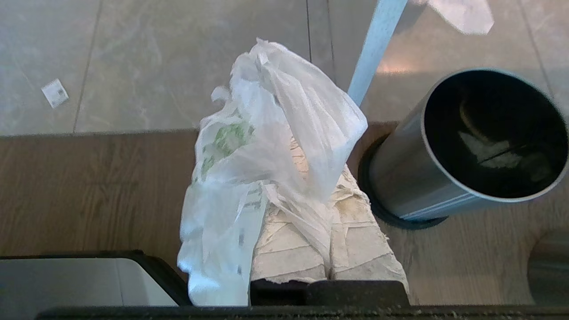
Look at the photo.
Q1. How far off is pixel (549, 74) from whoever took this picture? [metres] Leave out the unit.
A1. 0.754

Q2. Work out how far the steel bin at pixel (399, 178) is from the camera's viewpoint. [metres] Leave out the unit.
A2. 0.497

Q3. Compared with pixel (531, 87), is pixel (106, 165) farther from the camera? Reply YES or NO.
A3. YES

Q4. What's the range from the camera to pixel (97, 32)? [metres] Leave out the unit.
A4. 0.814

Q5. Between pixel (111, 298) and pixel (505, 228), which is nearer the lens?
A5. pixel (111, 298)

